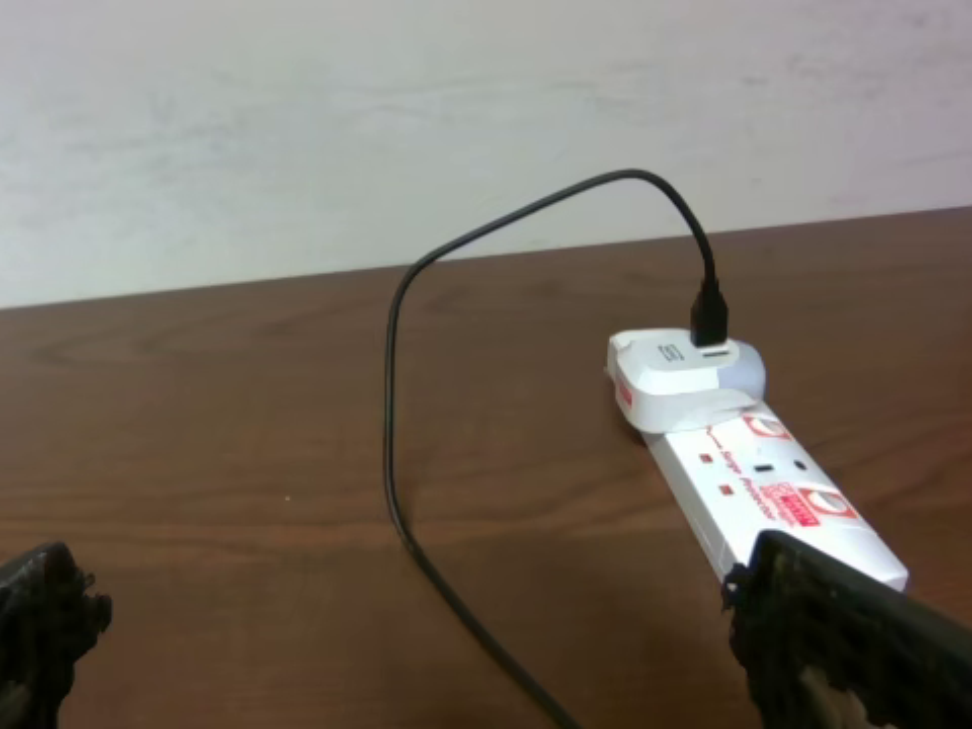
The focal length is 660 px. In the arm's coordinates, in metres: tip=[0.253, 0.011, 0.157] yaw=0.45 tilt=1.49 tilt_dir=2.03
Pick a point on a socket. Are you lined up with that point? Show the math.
Socket: pixel (772, 476)
Where the gripper would land, going straight down: below the picture
Gap right in the picture ≈ 0.151 m
Gap up in the picture ≈ 0.170 m
Picture right, in the arm's axes = (cos(yaw), sin(yaw)) = (cos(0.45), sin(0.45)) = (0.900, 0.435)
Picture up, in the arm's axes = (-sin(yaw), cos(yaw)) = (-0.435, 0.900)
Move = gap right × picture right + gap up × picture up = 0.151 × (0.900, 0.435) + 0.170 × (-0.435, 0.900) = (0.062, 0.219) m
Goal = tip + move = (0.253, 0.011) + (0.062, 0.219) = (0.315, 0.230) m
Length of the move = √(0.062² + 0.219²) = 0.228 m
Lined up (within 0.02 m)? 0.228 ≥ 0.02, so no
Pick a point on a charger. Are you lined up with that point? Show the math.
Charger: pixel (389, 406)
Where the gripper would land, going straight down: below the picture
Gap right in the picture ≈ -0.028 m
Gap up in the picture ≈ 0.280 m
Picture right, in the arm's axes = (cos(yaw), sin(yaw)) = (cos(0.45), sin(0.45)) = (0.900, 0.435)
Picture up, in the arm's axes = (-sin(yaw), cos(yaw)) = (-0.435, 0.900)
Move = gap right × picture right + gap up × picture up = -0.028 × (0.900, 0.435) + 0.280 × (-0.435, 0.900) = (-0.147, 0.240) m
Goal = tip + move = (0.253, 0.011) + (-0.147, 0.240) = (0.106, 0.251) m
Length of the move = √((-0.147)² + 0.240²) = 0.281 m
Lined up (within 0.02 m)? 0.281 ≥ 0.02, so no
